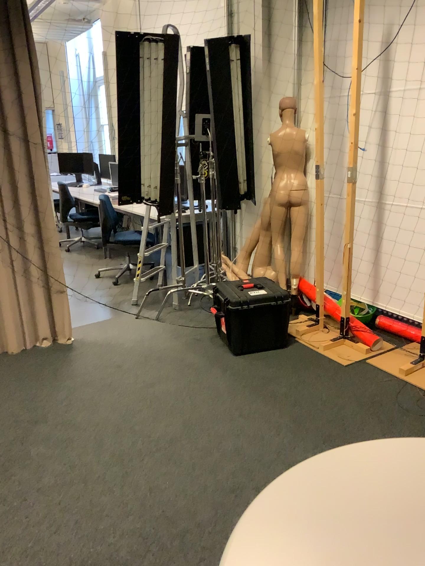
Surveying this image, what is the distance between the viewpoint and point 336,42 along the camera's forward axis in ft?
11.6

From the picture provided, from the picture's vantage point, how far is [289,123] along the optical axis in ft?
12.3

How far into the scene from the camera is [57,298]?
11.7ft

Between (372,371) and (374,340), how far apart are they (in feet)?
1.38

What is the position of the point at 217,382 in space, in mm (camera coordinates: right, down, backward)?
(34, 668, -2971)

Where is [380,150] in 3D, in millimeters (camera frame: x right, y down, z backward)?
(1200, -898, -3338)

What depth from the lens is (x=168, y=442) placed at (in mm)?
2395

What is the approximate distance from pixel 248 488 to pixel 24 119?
2.72 meters

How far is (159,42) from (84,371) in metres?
2.46

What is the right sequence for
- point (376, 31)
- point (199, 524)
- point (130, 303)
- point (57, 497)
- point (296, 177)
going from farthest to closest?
point (130, 303)
point (296, 177)
point (376, 31)
point (57, 497)
point (199, 524)

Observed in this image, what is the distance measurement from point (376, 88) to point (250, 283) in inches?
65.9

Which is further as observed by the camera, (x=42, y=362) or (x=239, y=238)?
(x=239, y=238)

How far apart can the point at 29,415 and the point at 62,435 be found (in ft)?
1.02

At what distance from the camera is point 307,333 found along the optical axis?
3.49 metres

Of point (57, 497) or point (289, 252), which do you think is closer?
point (57, 497)

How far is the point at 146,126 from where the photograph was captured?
3.66 metres

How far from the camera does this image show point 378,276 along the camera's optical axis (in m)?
3.55

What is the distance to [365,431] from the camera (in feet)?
7.99

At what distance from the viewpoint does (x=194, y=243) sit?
4.71 m

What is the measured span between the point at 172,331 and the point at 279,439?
5.14 feet

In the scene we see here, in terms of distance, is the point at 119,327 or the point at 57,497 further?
the point at 119,327

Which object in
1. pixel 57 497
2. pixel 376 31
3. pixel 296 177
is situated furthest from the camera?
pixel 296 177

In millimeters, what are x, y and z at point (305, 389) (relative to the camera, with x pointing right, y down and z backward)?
(568, 681, -2850)
